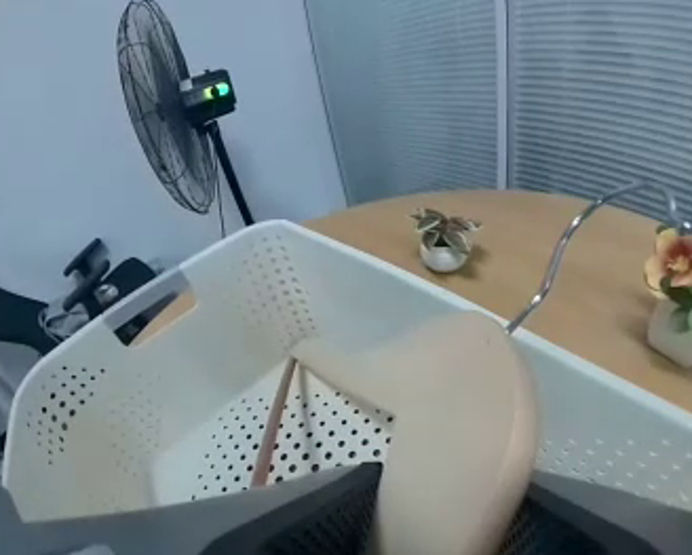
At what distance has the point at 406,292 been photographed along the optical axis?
170 mm

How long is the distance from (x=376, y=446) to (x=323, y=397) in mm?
74

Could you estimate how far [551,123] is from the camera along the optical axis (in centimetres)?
65.2

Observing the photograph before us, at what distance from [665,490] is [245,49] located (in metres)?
1.919

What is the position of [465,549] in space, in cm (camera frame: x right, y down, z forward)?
(2.5, 6.8, 5.9)

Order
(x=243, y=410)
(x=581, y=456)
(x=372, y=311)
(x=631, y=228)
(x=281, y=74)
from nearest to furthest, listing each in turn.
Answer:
(x=581, y=456)
(x=372, y=311)
(x=243, y=410)
(x=631, y=228)
(x=281, y=74)

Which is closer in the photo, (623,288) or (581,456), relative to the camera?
(581,456)

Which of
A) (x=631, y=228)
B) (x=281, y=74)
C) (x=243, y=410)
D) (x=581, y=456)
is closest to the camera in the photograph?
(x=581, y=456)

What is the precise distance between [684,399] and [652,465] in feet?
0.638

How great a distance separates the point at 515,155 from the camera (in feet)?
2.605

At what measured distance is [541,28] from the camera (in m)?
0.558

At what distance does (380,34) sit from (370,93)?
24.0cm

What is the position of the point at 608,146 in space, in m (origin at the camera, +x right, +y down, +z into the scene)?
(0.569, -0.325, 0.546)

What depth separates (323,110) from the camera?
1584 mm

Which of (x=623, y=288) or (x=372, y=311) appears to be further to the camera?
(x=623, y=288)

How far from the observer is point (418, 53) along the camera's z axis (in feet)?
2.998

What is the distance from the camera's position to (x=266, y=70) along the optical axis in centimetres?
152.0

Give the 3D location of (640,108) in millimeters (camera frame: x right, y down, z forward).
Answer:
(572, -383, 446)

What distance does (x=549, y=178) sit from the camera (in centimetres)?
72.7

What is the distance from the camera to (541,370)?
112mm

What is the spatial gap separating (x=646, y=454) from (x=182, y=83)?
1.298 metres

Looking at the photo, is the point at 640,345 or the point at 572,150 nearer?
the point at 640,345

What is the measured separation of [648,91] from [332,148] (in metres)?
1.458
